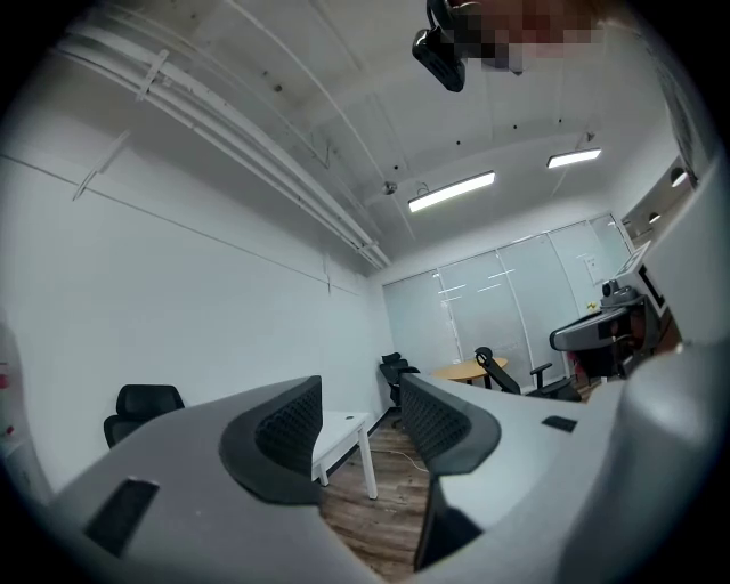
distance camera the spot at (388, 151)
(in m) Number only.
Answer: 1.95
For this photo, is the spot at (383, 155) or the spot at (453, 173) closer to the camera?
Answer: spot at (383, 155)
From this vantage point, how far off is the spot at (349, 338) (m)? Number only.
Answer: 2.19
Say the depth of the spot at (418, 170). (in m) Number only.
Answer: 2.26
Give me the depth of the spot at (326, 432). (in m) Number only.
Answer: 0.85
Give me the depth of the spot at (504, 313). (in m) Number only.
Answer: 2.17
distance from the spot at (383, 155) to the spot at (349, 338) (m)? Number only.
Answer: 2.55
